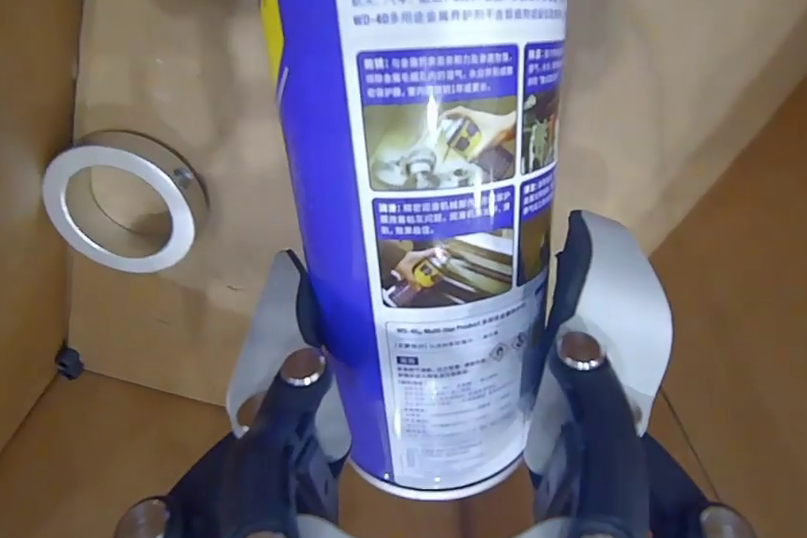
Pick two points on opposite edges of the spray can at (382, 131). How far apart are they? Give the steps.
True span ≈ 5.2 cm
Edges: (282, 131), (557, 131)
Apparent span = 557 - 282 = 275 px
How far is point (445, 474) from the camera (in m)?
0.109
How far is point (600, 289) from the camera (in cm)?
9.3
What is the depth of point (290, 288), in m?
0.106
